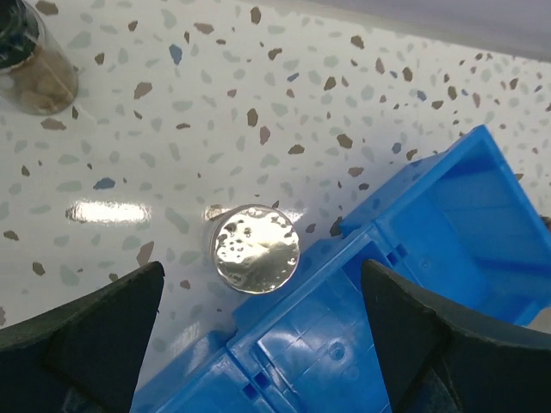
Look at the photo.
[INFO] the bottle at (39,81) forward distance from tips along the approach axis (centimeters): 17.8
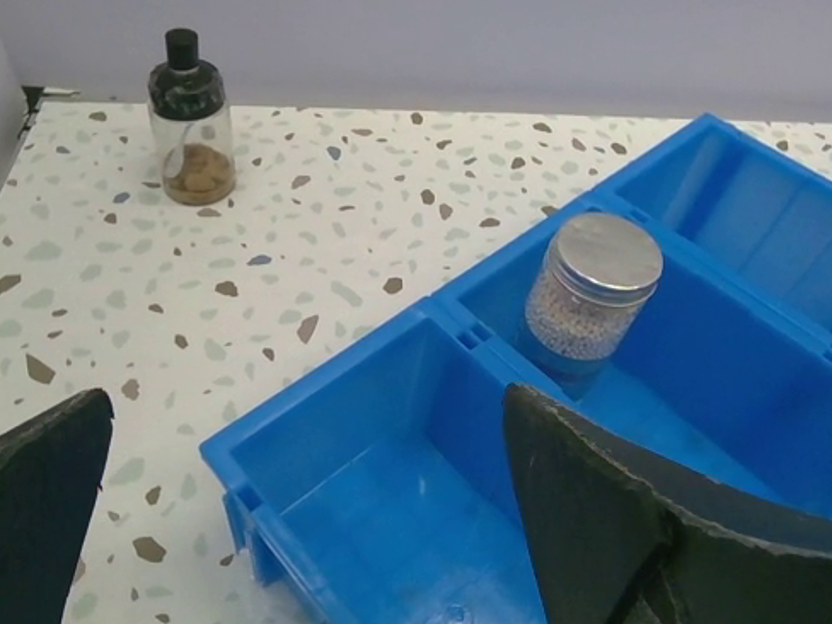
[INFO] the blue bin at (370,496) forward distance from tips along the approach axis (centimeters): 9.7
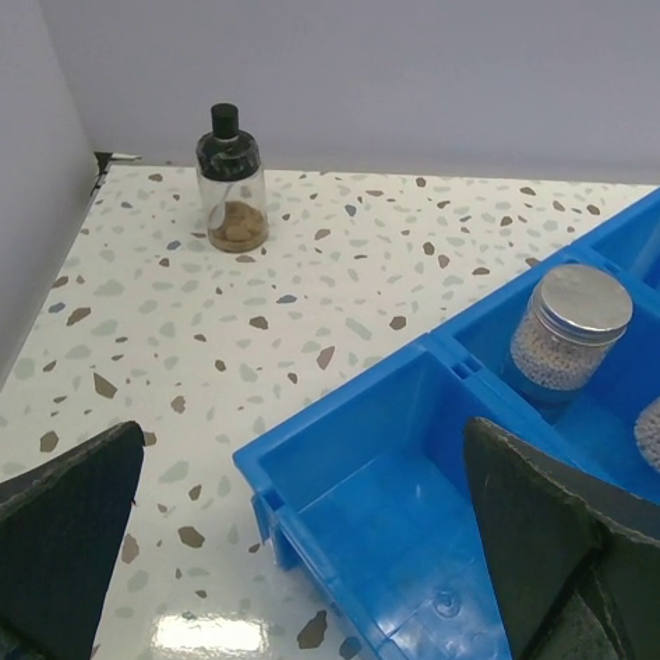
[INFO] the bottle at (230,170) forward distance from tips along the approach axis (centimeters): 36.9
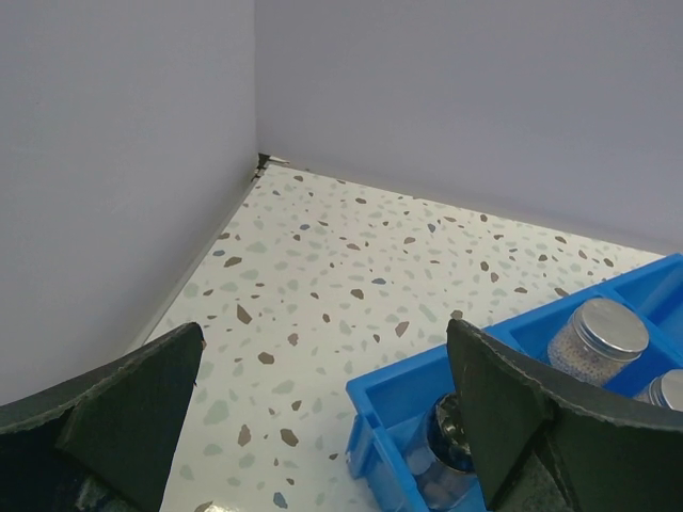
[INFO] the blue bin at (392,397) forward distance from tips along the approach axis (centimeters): 7.0
